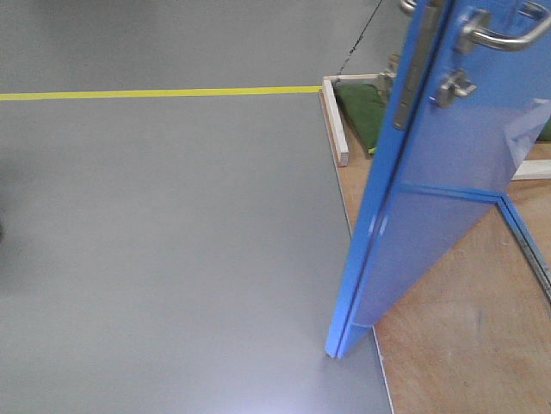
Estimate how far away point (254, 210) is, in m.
1.65
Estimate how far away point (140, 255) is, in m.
1.53
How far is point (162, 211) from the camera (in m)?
1.66
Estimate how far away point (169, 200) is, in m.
1.69
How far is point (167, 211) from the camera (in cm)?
165.9
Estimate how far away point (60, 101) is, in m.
2.17
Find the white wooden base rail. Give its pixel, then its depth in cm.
(529, 169), 170.6 cm
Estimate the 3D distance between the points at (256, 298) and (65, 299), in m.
0.65
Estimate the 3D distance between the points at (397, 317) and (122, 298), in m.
0.91
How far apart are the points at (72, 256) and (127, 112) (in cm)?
83.2
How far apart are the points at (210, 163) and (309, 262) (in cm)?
64.4
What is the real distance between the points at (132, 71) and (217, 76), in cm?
50.7
